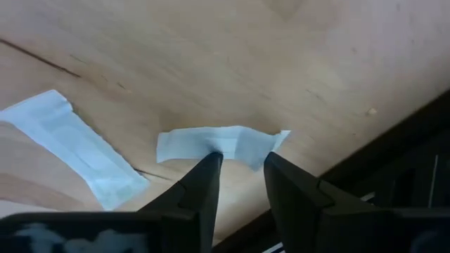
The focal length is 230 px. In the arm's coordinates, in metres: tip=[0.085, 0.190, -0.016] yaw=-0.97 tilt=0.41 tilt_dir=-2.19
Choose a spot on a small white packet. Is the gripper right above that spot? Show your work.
Small white packet: pixel (244, 144)
Where the gripper would land: (246, 165)
Gap right in the image ≈ -0.003 m
Gap up in the image ≈ 0.018 m
Image right, in the arm's axes = (cos(yaw), sin(yaw)) = (cos(-0.97), sin(-0.97)) = (0.565, -0.825)
Image up, in the arm's axes = (-sin(yaw), cos(yaw)) = (0.825, 0.565)
Move = gap right · image right + gap up · image up = -0.003 · (0.565, -0.825) + 0.018 · (0.825, 0.565) = (0.013, 0.013) m
New position = tip + move = (0.085, 0.190) + (0.013, 0.013) = (0.098, 0.203) m
Distance to move = √(0.013² + 0.013²) = 0.018 m
Lined up (within 0.02 m)? 0.018 < 0.02, so yes
